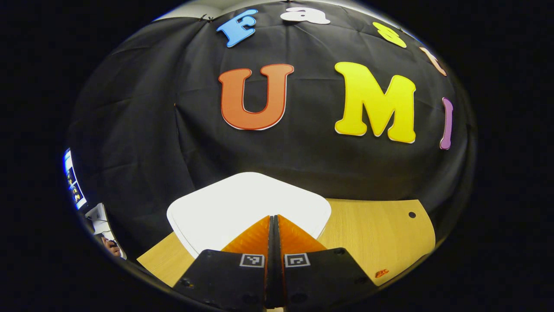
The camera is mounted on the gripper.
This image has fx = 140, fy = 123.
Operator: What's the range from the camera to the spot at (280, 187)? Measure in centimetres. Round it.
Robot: Approximately 23 cm
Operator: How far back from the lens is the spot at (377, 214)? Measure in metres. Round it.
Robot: Approximately 0.42 m
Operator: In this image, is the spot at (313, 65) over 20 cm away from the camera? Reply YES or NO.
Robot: YES
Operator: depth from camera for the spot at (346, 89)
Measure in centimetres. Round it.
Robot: Approximately 34 cm
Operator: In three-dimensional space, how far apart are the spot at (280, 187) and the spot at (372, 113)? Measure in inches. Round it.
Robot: Approximately 15 in
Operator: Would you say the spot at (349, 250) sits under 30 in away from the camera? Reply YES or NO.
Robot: YES
